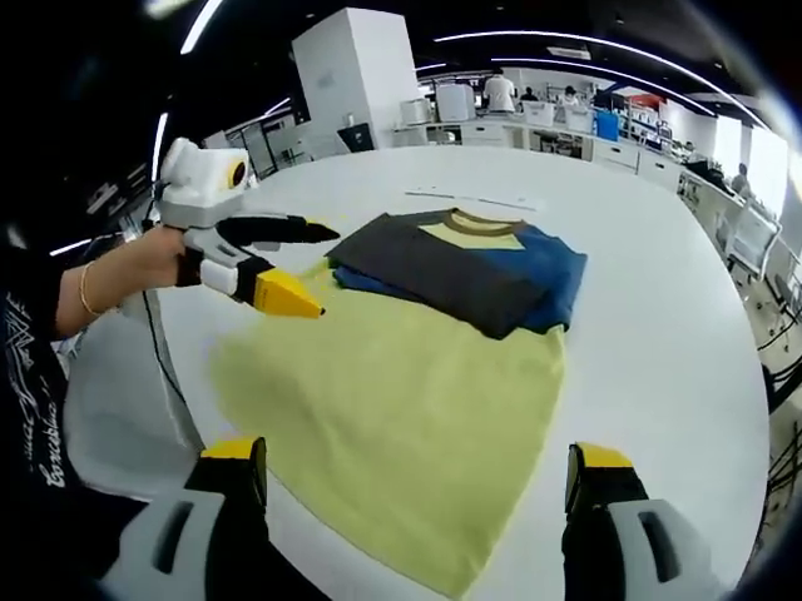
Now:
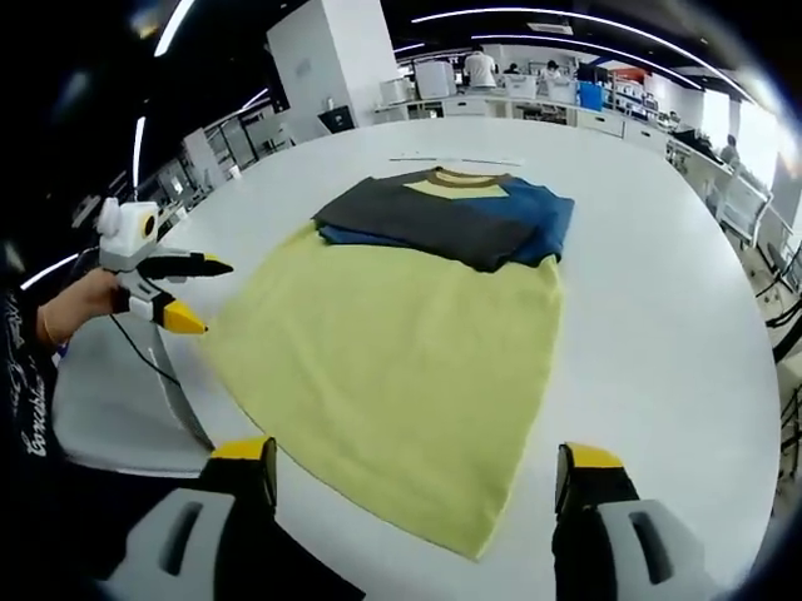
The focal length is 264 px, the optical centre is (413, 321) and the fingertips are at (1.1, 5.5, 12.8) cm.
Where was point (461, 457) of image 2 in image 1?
[452, 514]
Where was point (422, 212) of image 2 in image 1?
[435, 262]
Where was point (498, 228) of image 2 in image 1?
[509, 287]
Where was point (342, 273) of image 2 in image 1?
[353, 323]
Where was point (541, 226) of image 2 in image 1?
[553, 288]
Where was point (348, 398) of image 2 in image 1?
[353, 451]
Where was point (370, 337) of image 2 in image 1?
[377, 396]
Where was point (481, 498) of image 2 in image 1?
[468, 551]
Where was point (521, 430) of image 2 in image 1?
[511, 498]
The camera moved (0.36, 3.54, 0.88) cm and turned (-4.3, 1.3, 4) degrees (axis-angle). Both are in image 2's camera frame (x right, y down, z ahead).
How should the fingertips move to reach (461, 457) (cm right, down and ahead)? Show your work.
Match in image 1: (452, 514)
Lens distortion: too large to triangulate
Depth ≈ 13.5 cm
Right of the camera ≈ 2.8 cm
Down from the camera ≈ 7.8 cm
From the fingertips = (right, down, depth) - fingertips = (2.8, 7.8, 13.5) - (1.1, 5.5, 12.8) = (1.7, 2.3, 0.7) cm
Between the fingers? no
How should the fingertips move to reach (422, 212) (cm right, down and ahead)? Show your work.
Match in image 1: (435, 262)
Lens distortion: too large to triangulate
Depth ≈ 30.6 cm
Right of the camera ≈ 1.2 cm
Down from the camera ≈ -13.5 cm
From the fingertips = (right, down, depth) - fingertips = (1.2, -13.5, 30.6) - (1.1, 5.5, 12.8) = (0.1, -19.0, 17.8) cm
Between the fingers? no
